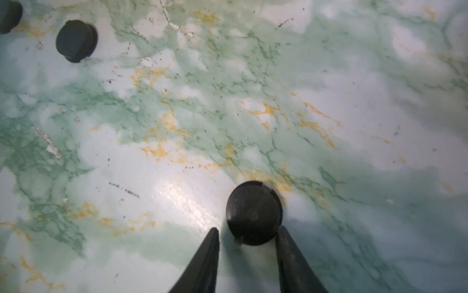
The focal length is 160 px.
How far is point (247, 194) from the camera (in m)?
0.098
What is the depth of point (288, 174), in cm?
10.5
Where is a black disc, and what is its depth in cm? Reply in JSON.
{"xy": [254, 209], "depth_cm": 9.6}
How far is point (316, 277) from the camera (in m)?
0.062
